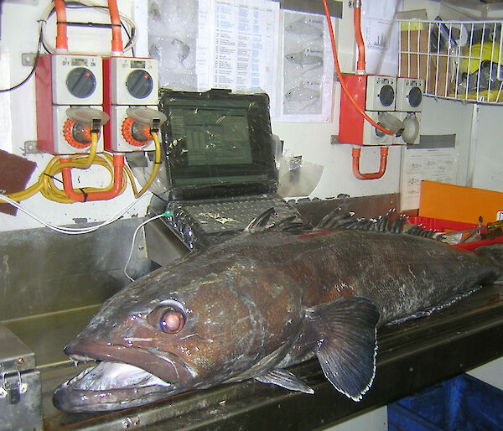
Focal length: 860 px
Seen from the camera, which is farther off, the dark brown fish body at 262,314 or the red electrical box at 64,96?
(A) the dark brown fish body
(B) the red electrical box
B
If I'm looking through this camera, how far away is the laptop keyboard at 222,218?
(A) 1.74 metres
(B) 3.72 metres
A
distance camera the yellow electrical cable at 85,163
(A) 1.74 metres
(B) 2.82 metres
A
